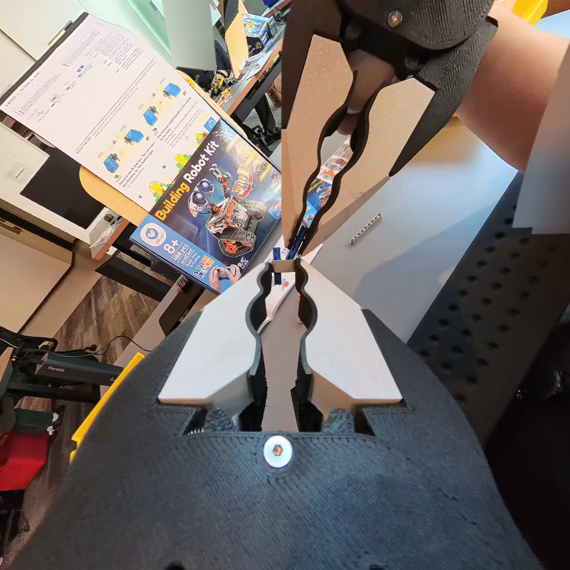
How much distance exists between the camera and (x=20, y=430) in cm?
206.2

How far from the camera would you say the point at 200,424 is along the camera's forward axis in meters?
0.062

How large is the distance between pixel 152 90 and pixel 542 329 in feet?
2.467

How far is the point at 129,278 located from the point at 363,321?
1.892m

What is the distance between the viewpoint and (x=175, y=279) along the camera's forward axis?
180.1 centimetres

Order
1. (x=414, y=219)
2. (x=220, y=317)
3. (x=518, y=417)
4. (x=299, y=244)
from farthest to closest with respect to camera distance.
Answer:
(x=414, y=219) → (x=518, y=417) → (x=299, y=244) → (x=220, y=317)

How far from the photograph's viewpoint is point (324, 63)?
114mm

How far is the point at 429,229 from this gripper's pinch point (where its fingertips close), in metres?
0.317

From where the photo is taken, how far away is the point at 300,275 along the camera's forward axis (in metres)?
0.121

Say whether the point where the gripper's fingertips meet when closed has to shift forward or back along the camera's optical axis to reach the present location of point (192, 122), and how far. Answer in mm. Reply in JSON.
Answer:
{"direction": "forward", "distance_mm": 394}

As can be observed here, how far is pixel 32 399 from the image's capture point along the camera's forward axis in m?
3.035

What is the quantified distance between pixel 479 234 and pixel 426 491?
0.356 m

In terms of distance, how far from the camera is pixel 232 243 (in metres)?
0.535

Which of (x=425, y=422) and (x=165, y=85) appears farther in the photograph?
(x=165, y=85)

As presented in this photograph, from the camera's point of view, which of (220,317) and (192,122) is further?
(192,122)

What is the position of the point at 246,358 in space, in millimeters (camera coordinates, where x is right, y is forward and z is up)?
(-12, 75, -23)

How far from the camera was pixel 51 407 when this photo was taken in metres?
2.563

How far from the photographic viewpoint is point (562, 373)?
0.675 ft

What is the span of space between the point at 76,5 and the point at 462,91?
5142 millimetres

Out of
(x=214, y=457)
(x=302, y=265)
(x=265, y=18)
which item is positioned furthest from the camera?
(x=265, y=18)

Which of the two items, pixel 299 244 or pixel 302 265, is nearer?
pixel 302 265

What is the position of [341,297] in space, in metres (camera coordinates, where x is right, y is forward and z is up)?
(0.024, 0.102, -0.005)

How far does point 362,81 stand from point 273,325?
379 millimetres

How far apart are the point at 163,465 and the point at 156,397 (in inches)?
0.81

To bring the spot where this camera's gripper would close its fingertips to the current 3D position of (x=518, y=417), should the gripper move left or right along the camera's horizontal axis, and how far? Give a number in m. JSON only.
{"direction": "right", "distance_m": 0.220}

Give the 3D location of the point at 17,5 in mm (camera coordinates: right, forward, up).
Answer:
(-3025, 2703, 3162)

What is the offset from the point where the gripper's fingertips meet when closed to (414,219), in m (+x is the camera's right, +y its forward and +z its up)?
(0.212, 0.237, 0.093)
